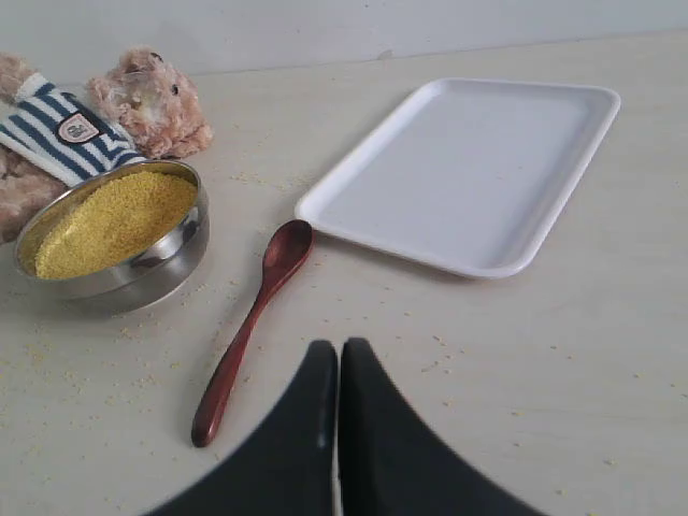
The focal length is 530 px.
Pixel (418,138) — depth in mm?
502
What's the depth of the metal bowl @ (149,263) in this frame in mm?
353
I need the actual distance from the metal bowl @ (149,263) to pixel (418,138), not the on-screen one. [mm]
273
Work out how far the wooden spoon @ (218,392) is from the camera's viewpoint. [mm]
315
